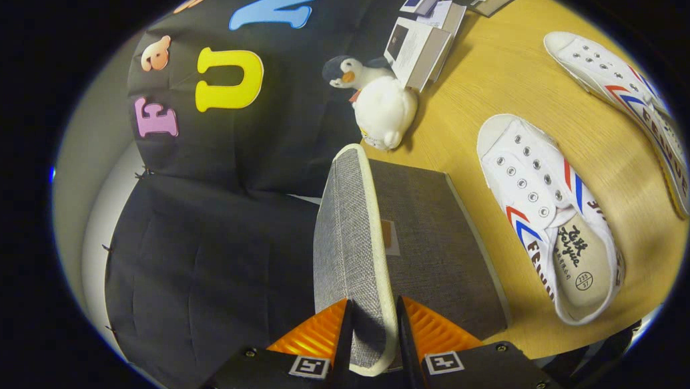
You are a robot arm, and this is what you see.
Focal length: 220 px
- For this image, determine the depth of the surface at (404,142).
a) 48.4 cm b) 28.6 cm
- a
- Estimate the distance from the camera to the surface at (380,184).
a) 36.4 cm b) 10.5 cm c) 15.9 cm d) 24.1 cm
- d
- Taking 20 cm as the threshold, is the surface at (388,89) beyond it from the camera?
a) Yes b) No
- a
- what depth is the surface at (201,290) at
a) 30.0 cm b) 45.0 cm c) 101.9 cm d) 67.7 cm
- d
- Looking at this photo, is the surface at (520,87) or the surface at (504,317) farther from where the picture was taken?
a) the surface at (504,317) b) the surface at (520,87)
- b
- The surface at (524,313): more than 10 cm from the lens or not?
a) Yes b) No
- a
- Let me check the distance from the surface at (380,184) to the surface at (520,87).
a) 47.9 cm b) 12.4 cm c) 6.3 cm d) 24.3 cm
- d
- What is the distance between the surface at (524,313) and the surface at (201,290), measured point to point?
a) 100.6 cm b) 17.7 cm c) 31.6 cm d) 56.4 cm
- a
